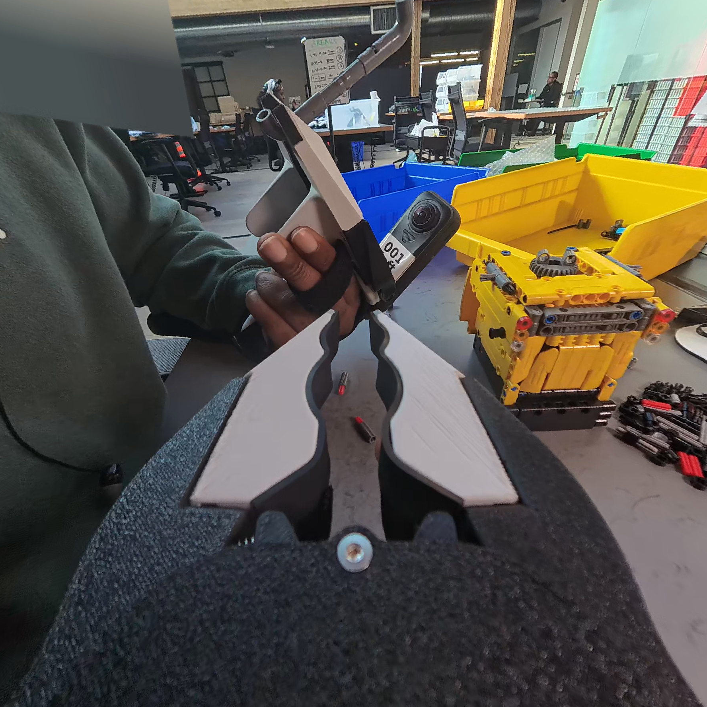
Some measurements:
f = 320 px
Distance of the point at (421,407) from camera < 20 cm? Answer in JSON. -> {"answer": true}
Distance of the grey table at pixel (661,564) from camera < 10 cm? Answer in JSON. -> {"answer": false}
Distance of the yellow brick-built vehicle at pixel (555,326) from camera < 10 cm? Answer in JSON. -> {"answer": false}
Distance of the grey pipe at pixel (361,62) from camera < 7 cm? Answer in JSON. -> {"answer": false}
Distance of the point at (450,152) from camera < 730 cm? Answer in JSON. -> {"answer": true}
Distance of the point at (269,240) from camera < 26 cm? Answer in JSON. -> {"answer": true}
